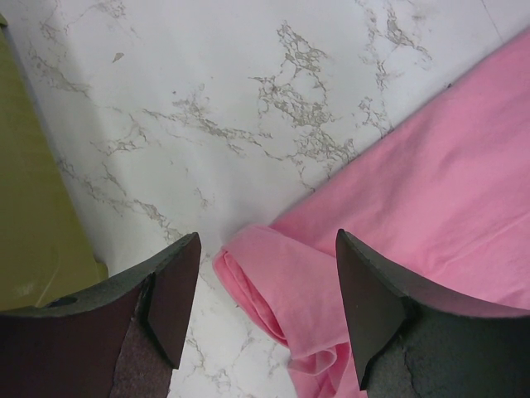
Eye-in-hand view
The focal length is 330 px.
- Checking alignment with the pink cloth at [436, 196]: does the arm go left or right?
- Right
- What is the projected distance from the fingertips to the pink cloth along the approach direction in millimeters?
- 88 millimeters
